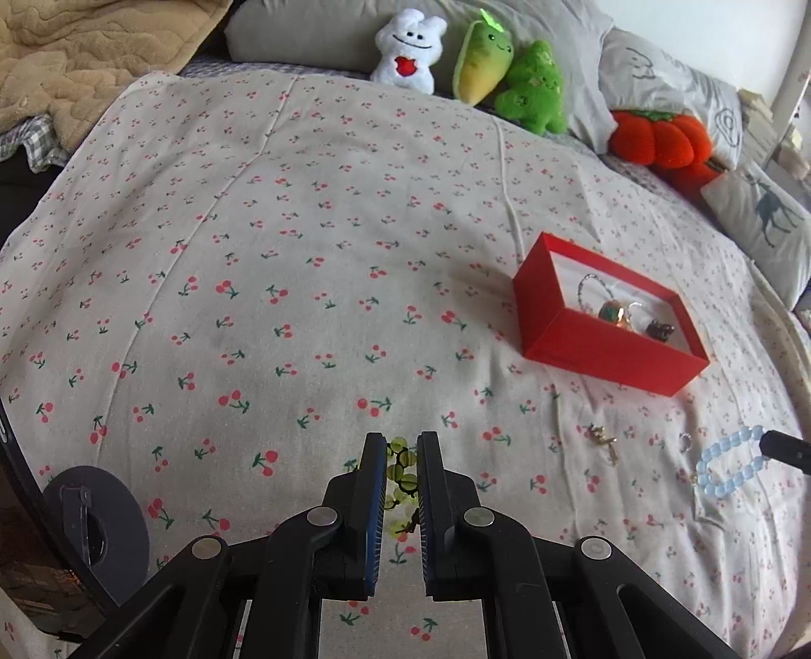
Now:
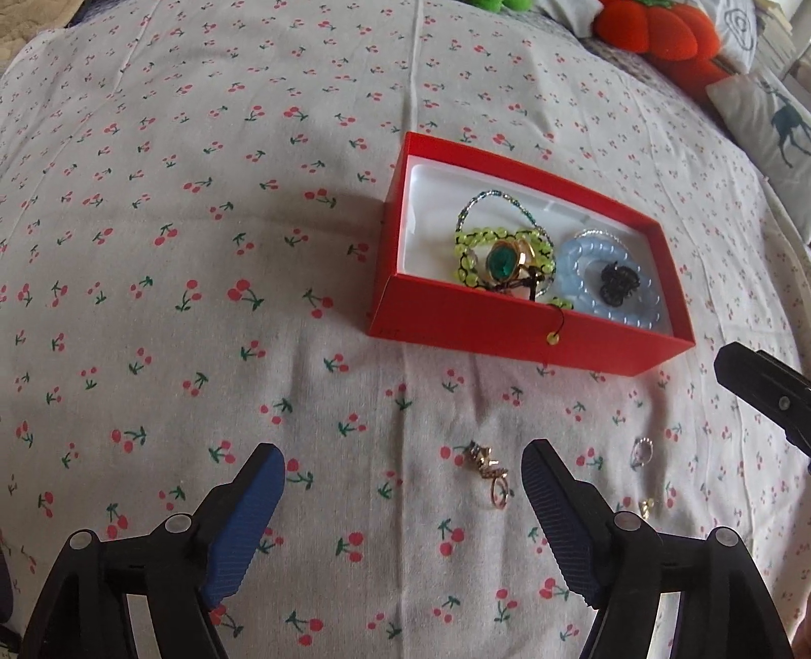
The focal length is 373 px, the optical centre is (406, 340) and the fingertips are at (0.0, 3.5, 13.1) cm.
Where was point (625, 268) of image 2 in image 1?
[663, 322]
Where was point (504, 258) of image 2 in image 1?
[610, 312]
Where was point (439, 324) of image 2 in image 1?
[574, 347]
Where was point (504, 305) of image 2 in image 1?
[623, 334]
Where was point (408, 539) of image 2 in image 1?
[571, 479]
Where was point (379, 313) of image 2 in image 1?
[543, 337]
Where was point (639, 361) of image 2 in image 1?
[676, 380]
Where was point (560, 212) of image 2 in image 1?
[622, 289]
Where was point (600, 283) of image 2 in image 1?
[647, 334]
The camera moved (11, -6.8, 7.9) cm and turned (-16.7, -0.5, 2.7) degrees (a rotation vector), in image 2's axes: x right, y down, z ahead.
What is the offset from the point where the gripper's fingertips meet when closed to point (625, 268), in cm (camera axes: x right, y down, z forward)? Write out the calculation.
Match in image 1: (663, 322)
Lens distortion: significant, but it mostly cancels in the depth
With the camera's turn undone = (663, 322) rotated by (16.7, 0.5, -2.7) degrees = (681, 194)
Disparity in y = 194 − 268 = -74 px
Pixels from centre = 194 − 340 = -146 px
Depth = (focal length × move down − pixels from centre × move ahead) / disparity = (373 × (-6.8) − (-146) × 7.9) / (-74) = (-2536.4 − (-1153.4)) / (-74) = -1383 / (-74) = 18.7 cm
Right of the camera ≈ 12.8 cm
Down from the camera ≈ -4.2 cm
Offset = (right, down, depth) − fingertips = (12.8, -4.2, 18.7) − (0.0, 3.5, 13.1) = (12.8, -7.7, 5.6) cm
Is that point where the fingertips would close? no
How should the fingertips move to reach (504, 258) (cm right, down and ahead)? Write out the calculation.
Match in image 1: (610, 312)
Lens distortion: too large to triangulate
Depth ≈ 15.8 cm
Right of the camera ≈ 4.4 cm
Down from the camera ≈ -3.6 cm
Offset = (right, down, depth) − fingertips = (4.4, -3.6, 15.8) − (0.0, 3.5, 13.1) = (4.4, -7.1, 2.7) cm
Is that point where the fingertips would close? no
